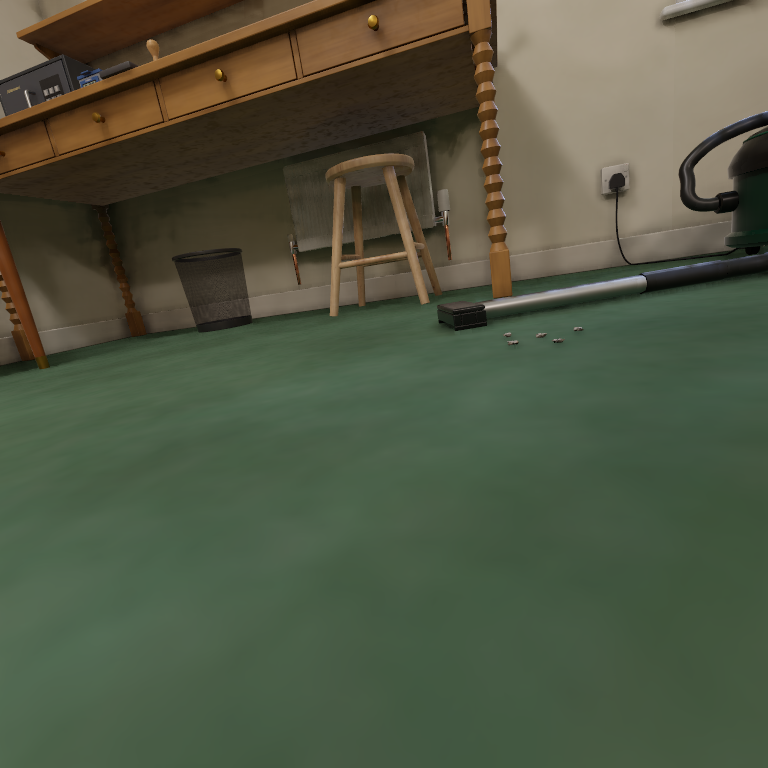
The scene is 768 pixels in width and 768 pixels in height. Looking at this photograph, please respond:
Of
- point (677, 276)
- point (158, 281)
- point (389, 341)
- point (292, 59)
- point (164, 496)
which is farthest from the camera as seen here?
point (158, 281)

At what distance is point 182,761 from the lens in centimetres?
10.5

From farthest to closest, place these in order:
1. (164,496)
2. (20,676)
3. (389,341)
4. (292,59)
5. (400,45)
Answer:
1. (292,59)
2. (400,45)
3. (389,341)
4. (164,496)
5. (20,676)

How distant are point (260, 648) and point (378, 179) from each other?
1.51 m

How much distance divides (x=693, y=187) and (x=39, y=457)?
148.7 centimetres

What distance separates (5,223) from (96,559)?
210.0 centimetres

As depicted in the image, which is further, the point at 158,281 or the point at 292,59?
the point at 158,281

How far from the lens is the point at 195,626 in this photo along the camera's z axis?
0.15m

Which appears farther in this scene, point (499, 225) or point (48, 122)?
point (48, 122)

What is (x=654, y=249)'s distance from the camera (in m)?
1.50

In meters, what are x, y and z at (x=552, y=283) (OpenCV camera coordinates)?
(0.520, -0.310, 1.300)

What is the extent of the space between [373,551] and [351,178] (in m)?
1.39

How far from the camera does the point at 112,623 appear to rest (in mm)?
156

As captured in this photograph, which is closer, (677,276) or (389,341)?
(389,341)

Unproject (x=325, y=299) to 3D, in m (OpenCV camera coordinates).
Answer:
(-0.260, -0.375, 1.872)

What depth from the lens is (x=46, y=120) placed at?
1.31 meters

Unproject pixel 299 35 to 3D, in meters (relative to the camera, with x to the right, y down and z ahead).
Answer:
(-0.213, -0.877, 1.060)

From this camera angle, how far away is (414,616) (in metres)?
0.14

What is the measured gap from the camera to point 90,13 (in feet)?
5.13

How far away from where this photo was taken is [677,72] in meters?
1.36

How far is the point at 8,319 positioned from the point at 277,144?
123.9cm

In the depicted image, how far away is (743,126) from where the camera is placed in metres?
1.09

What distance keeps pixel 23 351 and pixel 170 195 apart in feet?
2.96
